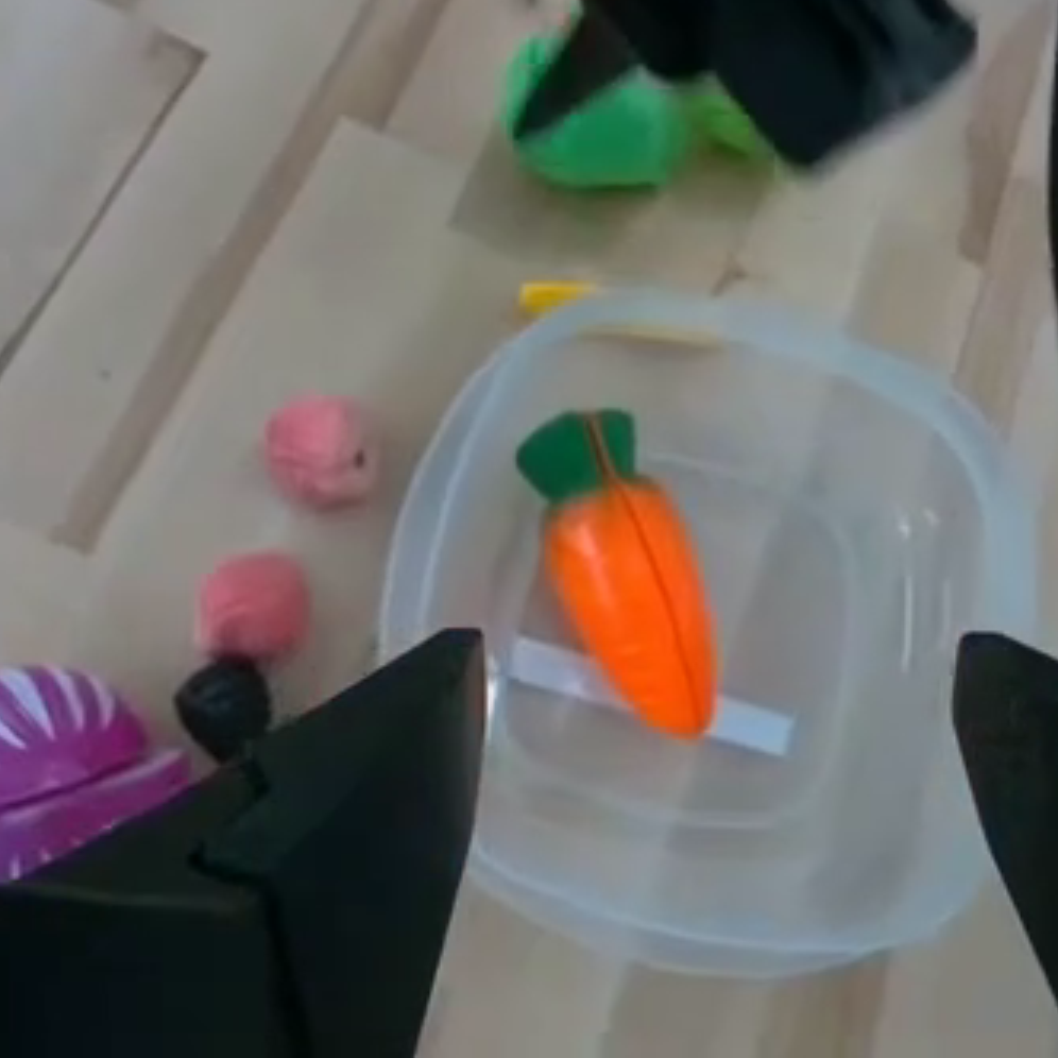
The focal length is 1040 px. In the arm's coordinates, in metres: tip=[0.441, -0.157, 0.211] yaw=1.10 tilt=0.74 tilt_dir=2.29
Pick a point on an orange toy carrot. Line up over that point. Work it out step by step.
Orange toy carrot: at (616, 546)
Spot straight below the gripper: (443, 777)
Offset right in the picture ≈ 0.036 m
Offset up in the picture ≈ 0.058 m
Picture right, in the arm's axes = (cos(yaw), sin(yaw)) = (cos(1.10), sin(1.10)) = (0.454, 0.891)
Picture up, in the arm's axes = (-sin(yaw), cos(yaw)) = (-0.891, 0.454)
Move = offset right × picture right + offset up × picture up = 0.036 × (0.454, 0.891) + 0.058 × (-0.891, 0.454) = (-0.035, 0.058) m
Target = tip + move = (0.441, -0.157) + (-0.035, 0.058) = (0.406, -0.099) m
Distance to move = √((-0.035)² + 0.058²) = 0.068 m
Lined up already (within 0.02 m)? 0.068 ≥ 0.02, so no
